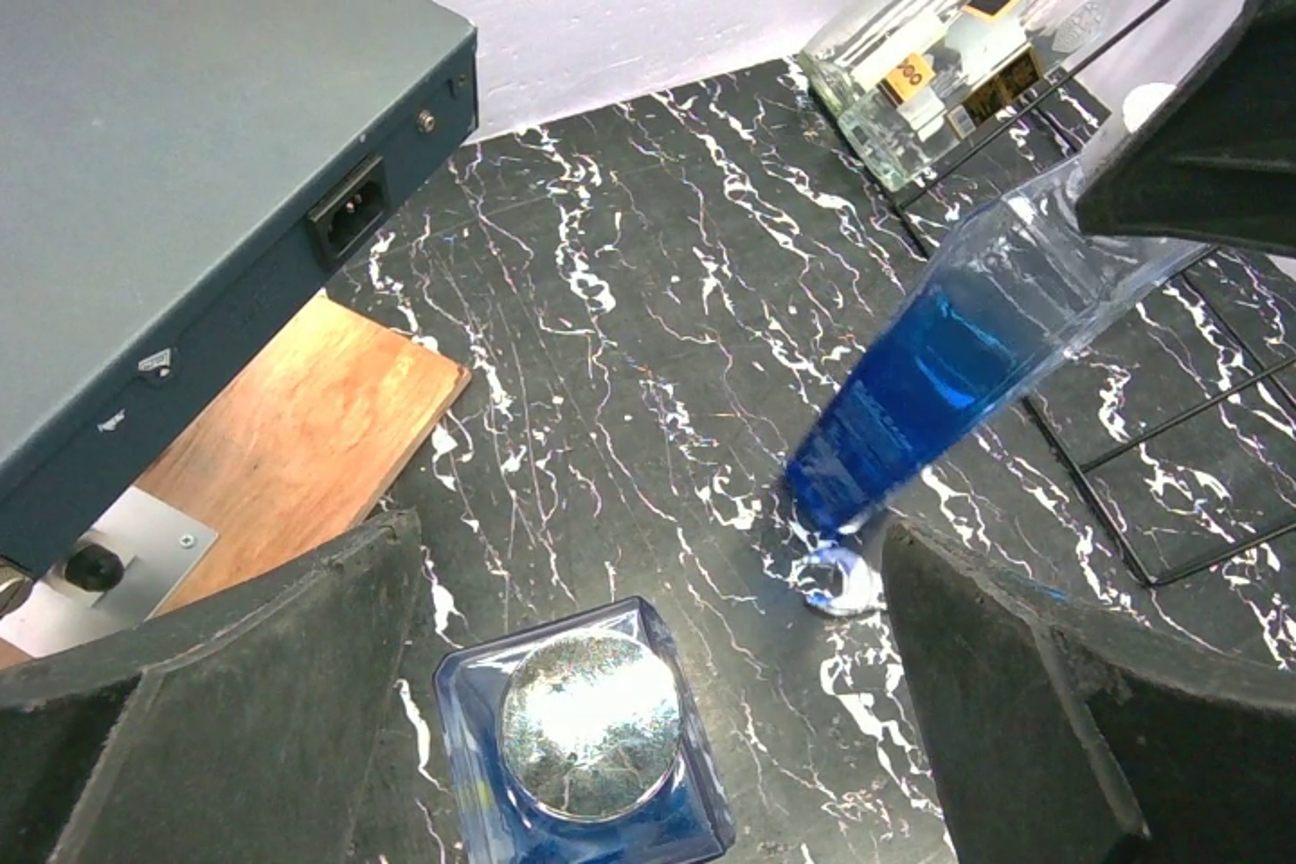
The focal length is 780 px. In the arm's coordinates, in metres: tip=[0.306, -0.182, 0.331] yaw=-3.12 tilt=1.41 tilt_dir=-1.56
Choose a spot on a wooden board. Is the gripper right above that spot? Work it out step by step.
Wooden board: at (296, 449)
Spot straight below the gripper: (601, 765)
Offset right in the picture ≈ -0.197 m
Offset up in the picture ≈ 0.177 m
Picture right, in the arm's axes = (cos(yaw), sin(yaw)) = (cos(-3.12), sin(-3.12)) = (-1.000, -0.022)
Picture up, in the arm's axes = (-sin(yaw), cos(yaw)) = (0.022, -1.000)
Move = offset right × picture right + offset up × picture up = -0.197 × (-1.000, -0.022) + 0.177 × (0.022, -1.000) = (0.201, -0.173) m
Goal = tip + move = (0.306, -0.182) + (0.201, -0.173) = (0.507, -0.355) m
Distance to move = √(0.201² + (-0.173)²) = 0.265 m
Lined up (within 0.02 m)? 0.265 ≥ 0.02, so no
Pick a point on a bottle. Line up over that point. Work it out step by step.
Bottle: at (1026, 287)
Spot straight below the gripper: (601, 765)
Offset right in the picture ≈ 0.136 m
Offset up in the picture ≈ 0.122 m
Picture right, in the arm's axes = (cos(yaw), sin(yaw)) = (cos(-3.12), sin(-3.12)) = (-1.000, -0.022)
Picture up, in the arm's axes = (-sin(yaw), cos(yaw)) = (0.022, -1.000)
Move = offset right × picture right + offset up × picture up = 0.136 × (-1.000, -0.022) + 0.122 × (0.022, -1.000) = (-0.133, -0.125) m
Goal = tip + move = (0.306, -0.182) + (-0.133, -0.125) = (0.173, -0.307) m
Distance to move = √((-0.133)² + (-0.125)²) = 0.183 m
Lined up before the move (within 0.02 m)? 0.183 ≥ 0.02, so no
